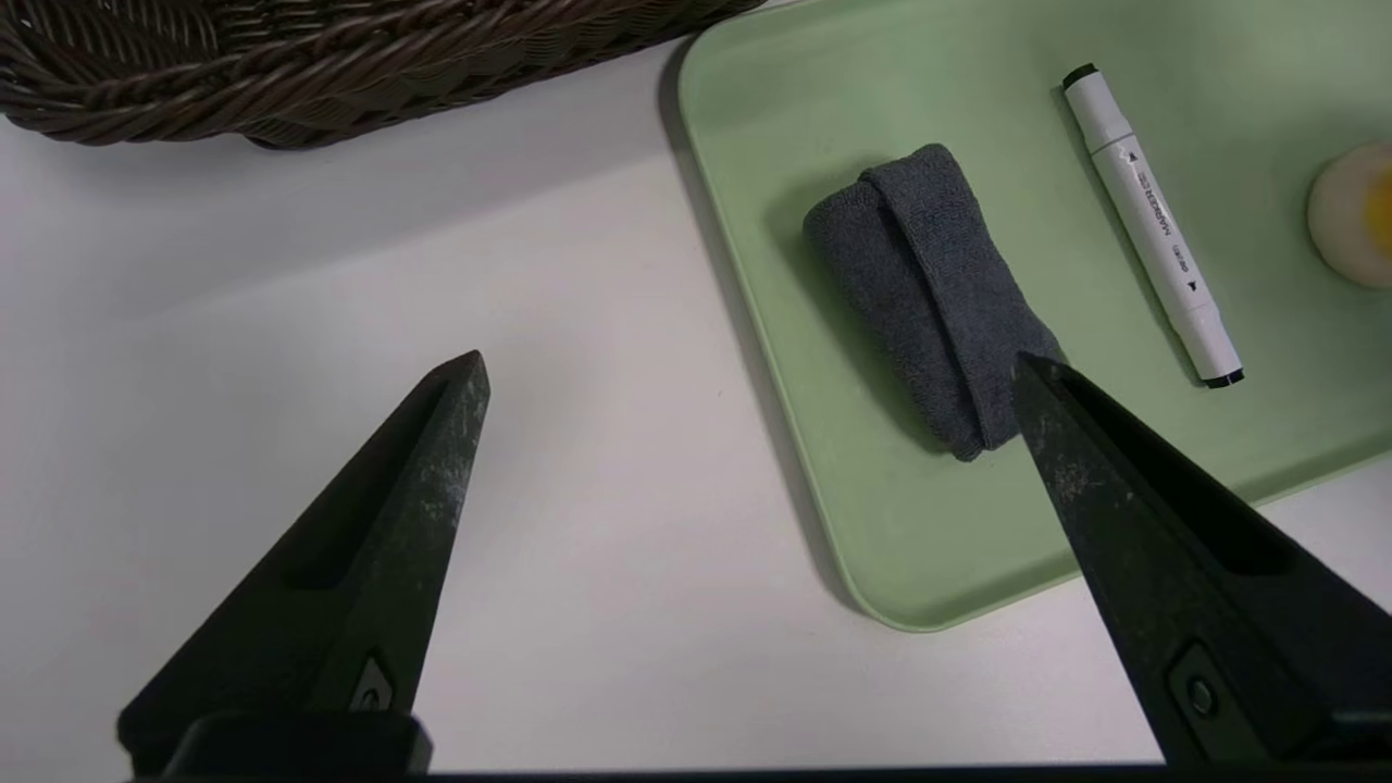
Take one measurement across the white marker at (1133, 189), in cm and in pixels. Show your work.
Physical span ≈ 15.2 cm
Endpoints: (1076, 70), (1227, 385)
Span in pixels = sqrt((1227 - 1076)^2 + (385 - 70)^2) = 349 px
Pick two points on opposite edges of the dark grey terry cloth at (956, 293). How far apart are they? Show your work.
Physical span ≈ 5.7 cm
Endpoints: (880, 342), (1004, 263)
Span in pixels = sqrt((1004 - 880)^2 + (342 - 263)^2) = 147 px
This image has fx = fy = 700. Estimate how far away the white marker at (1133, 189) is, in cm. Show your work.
Distance = focal length * physical span / span in pixels = 700 * 15.2 / 349 = 30.5 cm
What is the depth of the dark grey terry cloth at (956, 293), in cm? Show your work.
Distance = focal length * physical span / span in pixels = 700 * 5.7 / 147 = 27.1 cm
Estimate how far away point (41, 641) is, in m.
0.27
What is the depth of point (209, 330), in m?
0.28
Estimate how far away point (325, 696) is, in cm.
6.5
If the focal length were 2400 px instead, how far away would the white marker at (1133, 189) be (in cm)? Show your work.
Distance = focal length * physical span / span in pixels = 2400 * 15.2 / 349 = 104.5 cm
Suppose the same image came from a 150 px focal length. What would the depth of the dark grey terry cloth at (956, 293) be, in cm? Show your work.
Distance = focal length * physical span / span in pixels = 150 * 5.7 / 147 = 5.8 cm
